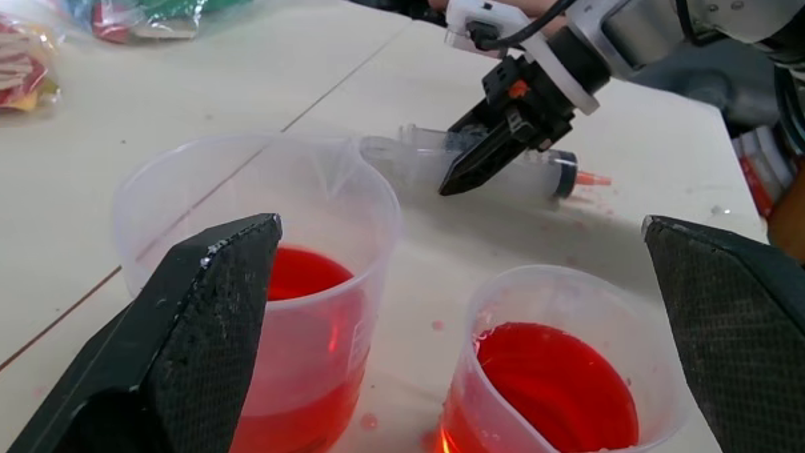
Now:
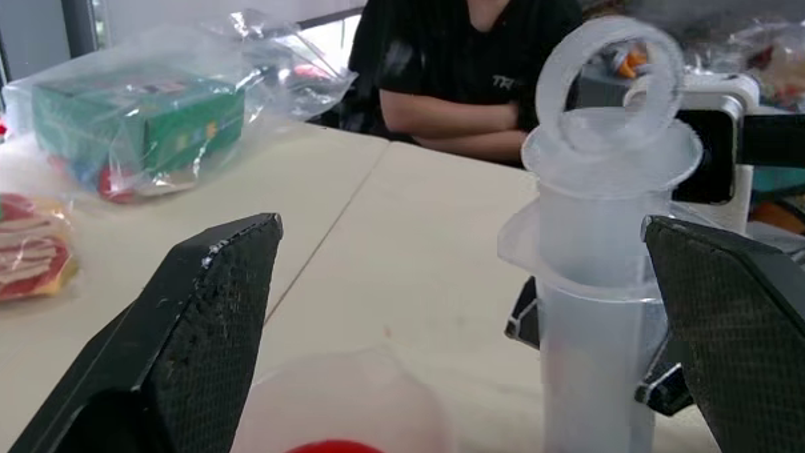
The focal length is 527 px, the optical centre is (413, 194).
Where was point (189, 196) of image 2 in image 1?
[189, 46]
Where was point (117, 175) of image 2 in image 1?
[109, 8]
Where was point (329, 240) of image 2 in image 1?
[330, 97]
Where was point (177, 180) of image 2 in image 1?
[176, 26]
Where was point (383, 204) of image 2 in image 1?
[394, 72]
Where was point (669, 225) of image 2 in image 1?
on the gripper
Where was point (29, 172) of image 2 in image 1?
[24, 6]
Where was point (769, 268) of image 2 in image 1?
on the gripper
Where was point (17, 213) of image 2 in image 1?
out of view
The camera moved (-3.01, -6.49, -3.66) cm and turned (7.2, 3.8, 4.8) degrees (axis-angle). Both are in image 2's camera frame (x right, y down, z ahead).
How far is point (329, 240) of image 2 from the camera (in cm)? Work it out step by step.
In image 1: (330, 97)
Lens distortion: small
Corrected for the turn = (330, 97) rotated by (-7.2, -3.8, -4.8) degrees = (290, 172)
Shift in y = 172 − 240 = -68 px
Pixels from centre = 172 − 194 = -22 px
Depth = (focal length × move down − pixels from centre × move ahead) ÷ shift = (527 × (-6.49) − (-22) × (-3.66)) ÷ (-68) = (-3420.23 − 80.52) ÷ (-68) = -3500.75 ÷ (-68) = 51.5 cm
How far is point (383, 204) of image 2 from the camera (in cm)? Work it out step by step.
In image 1: (394, 72)
Lens distortion: small
Corrected for the turn = (394, 72) rotated by (-7.2, -3.8, -4.8) degrees = (352, 143)
Shift in y = 143 − 204 = -61 px
Pixels from centre = 143 − 194 = -51 px
Depth = (focal length × move down − pixels from centre × move ahead) ÷ shift = (527 × (-6.49) − (-51) × (-3.66)) ÷ (-61) = (-3420.23 − 186.66) ÷ (-61) = -3606.89 ÷ (-61) = 59.1 cm
